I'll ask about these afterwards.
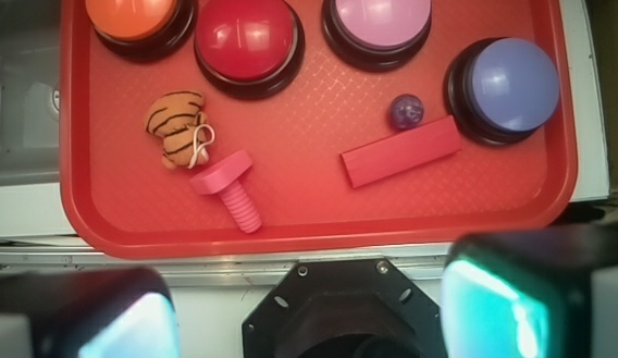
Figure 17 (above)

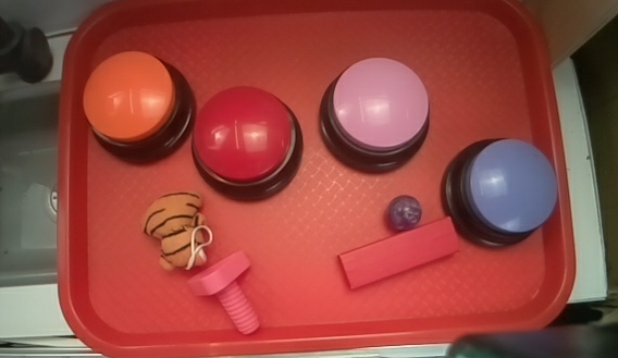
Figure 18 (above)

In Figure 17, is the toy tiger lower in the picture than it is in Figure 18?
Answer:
no
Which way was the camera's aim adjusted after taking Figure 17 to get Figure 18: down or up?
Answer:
up
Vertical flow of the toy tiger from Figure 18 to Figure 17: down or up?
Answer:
up
